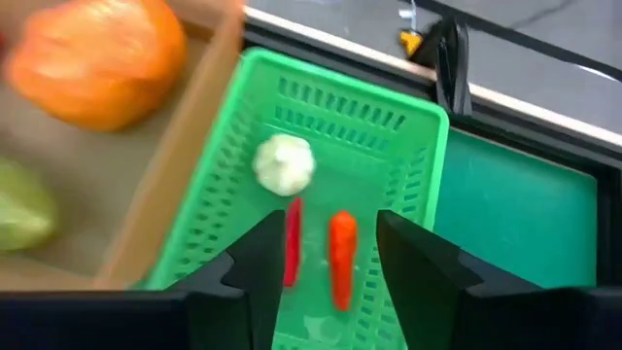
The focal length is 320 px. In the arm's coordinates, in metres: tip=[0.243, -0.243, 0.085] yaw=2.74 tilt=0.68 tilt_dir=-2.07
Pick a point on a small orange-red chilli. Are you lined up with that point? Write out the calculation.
Small orange-red chilli: pixel (340, 255)
Going straight down, the gripper lands at: (314, 248)
Offset right in the picture ≈ 0.015 m
Offset up in the picture ≈ -0.005 m
Picture right, in the arm's axes = (cos(yaw), sin(yaw)) = (cos(2.74), sin(2.74)) = (-0.920, 0.391)
Picture up, in the arm's axes = (-sin(yaw), cos(yaw)) = (-0.391, -0.920)
Move = offset right · picture right + offset up · picture up = 0.015 · (-0.920, 0.391) + (-0.005) · (-0.391, -0.920) = (-0.012, 0.010) m
Target = tip + move = (0.243, -0.243) + (-0.012, 0.010) = (0.231, -0.233) m
Distance to move = √((-0.012)² + 0.010²) = 0.016 m
Lined up (within 0.02 m)? 0.016 < 0.02, so yes
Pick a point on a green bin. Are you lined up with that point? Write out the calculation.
Green bin: pixel (418, 169)
Going straight down, the gripper lands at: (314, 248)
Offset right in the picture ≈ 0.054 m
Offset up in the picture ≈ 0.040 m
Picture right, in the arm's axes = (cos(yaw), sin(yaw)) = (cos(2.74), sin(2.74)) = (-0.920, 0.391)
Picture up, in the arm's axes = (-sin(yaw), cos(yaw)) = (-0.391, -0.920)
Move = offset right · picture right + offset up · picture up = 0.054 · (-0.920, 0.391) + 0.040 · (-0.391, -0.920) = (-0.065, -0.016) m
Target = tip + move = (0.243, -0.243) + (-0.065, -0.016) = (0.178, -0.259) m
Distance to move = √((-0.065)² + (-0.016)²) = 0.067 m
Lined up (within 0.02 m)? 0.067 ≥ 0.02, so no
